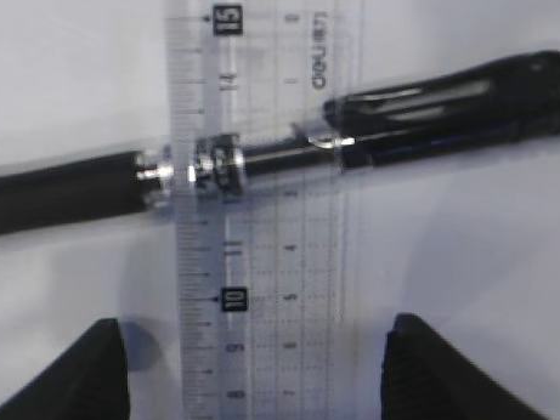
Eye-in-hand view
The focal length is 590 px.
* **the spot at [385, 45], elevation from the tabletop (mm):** 0
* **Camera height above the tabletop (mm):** 115
